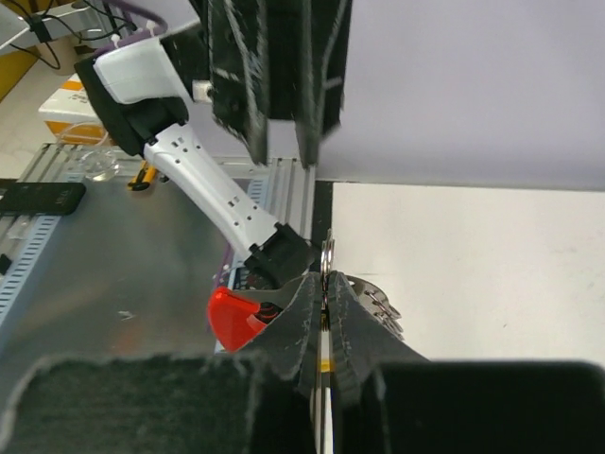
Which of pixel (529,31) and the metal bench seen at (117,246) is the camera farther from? the metal bench seen at (117,246)
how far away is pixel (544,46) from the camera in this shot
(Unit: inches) 24.2in
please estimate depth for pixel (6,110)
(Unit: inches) 87.9in
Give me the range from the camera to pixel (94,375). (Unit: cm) 3.4cm
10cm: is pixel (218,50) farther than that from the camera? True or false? true
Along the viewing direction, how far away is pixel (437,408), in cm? 3.0cm
